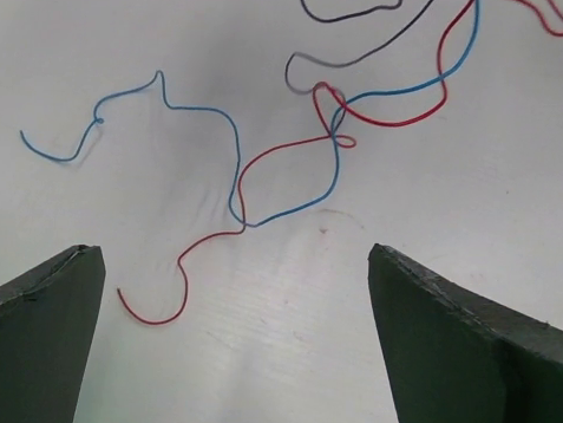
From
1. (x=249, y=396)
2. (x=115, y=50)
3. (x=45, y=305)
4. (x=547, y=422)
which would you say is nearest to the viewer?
(x=547, y=422)

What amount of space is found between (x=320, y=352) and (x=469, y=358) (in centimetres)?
27.7

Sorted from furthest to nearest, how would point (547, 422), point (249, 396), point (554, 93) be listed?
point (554, 93), point (249, 396), point (547, 422)

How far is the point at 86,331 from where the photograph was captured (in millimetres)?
131

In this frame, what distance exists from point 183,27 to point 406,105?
197 millimetres

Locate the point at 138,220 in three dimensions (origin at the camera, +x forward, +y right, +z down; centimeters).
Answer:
(36.5, -10.5, 0.7)

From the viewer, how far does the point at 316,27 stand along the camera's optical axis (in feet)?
1.435

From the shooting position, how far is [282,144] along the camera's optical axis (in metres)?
0.399

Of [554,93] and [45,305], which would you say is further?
[554,93]

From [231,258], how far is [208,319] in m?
0.046

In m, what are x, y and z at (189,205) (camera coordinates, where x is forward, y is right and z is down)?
(0.374, -0.069, -0.005)

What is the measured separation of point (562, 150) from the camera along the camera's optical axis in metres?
0.430

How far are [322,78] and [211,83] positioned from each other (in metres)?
0.092

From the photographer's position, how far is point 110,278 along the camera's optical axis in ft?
1.148

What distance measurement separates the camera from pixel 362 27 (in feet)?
1.453

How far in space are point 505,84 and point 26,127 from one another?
39.4 cm

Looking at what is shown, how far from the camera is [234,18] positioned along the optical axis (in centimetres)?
43.0

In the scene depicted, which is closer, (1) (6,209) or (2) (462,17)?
(1) (6,209)

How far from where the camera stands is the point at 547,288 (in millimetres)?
390

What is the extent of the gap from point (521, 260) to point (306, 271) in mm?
162

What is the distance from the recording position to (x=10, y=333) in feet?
0.282

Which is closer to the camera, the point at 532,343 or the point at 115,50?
the point at 532,343

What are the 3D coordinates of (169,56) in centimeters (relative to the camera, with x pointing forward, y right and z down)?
(41.1, -9.3, -12.8)
